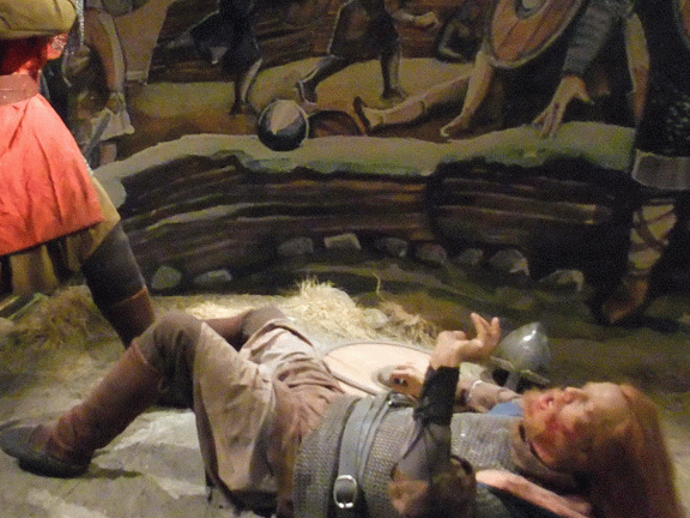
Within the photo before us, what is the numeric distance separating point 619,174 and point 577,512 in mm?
2499

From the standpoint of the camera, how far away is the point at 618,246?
170 inches

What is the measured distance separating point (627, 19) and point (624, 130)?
57 cm

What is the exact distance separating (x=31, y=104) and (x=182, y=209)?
201 cm

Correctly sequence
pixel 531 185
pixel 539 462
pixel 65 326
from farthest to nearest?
pixel 531 185
pixel 65 326
pixel 539 462

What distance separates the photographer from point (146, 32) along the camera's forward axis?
409 cm

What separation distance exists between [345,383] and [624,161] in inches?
87.1

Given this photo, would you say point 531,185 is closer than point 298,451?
No

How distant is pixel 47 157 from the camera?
2.53 meters

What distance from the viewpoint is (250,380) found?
2402 millimetres

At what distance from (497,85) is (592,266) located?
114cm

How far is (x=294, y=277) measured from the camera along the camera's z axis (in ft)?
15.8

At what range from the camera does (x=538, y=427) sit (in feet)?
7.27

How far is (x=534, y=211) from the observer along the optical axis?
4.51 m

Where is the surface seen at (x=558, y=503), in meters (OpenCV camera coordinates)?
(0.56, 0.65, 2.17)

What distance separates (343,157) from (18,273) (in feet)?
8.19

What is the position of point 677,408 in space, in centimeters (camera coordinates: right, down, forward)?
(157, 70, 389)

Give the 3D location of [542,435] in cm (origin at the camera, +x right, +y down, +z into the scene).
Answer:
(54, 48, 222)

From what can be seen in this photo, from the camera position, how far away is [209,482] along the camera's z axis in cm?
255

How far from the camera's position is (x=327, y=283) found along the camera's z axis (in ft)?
15.6

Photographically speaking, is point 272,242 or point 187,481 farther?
point 272,242

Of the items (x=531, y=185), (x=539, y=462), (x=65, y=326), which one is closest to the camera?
(x=539, y=462)
